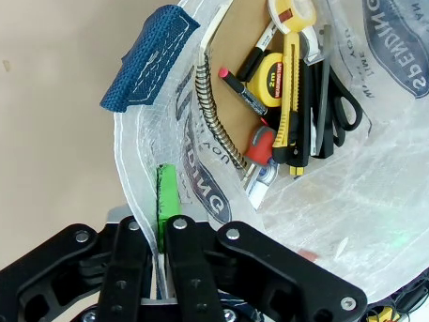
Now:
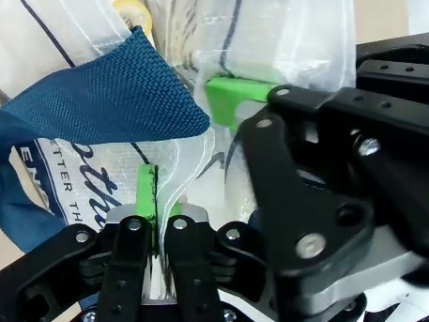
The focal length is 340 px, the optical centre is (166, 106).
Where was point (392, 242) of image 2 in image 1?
on the gripper
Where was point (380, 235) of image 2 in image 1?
on the gripper
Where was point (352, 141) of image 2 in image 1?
on the gripper
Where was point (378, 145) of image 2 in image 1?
on the gripper
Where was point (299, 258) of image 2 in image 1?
on the gripper
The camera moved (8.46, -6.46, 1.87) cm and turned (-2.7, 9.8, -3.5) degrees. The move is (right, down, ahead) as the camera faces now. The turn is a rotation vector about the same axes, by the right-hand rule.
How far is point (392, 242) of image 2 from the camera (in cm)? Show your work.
Same point in image 1: it moves with the camera, so can't triangulate
Depth by eye ~ 5.0 cm
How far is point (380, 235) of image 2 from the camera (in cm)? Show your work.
Same point in image 1: it moves with the camera, so can't triangulate
Depth by eye ~ 5.2 cm
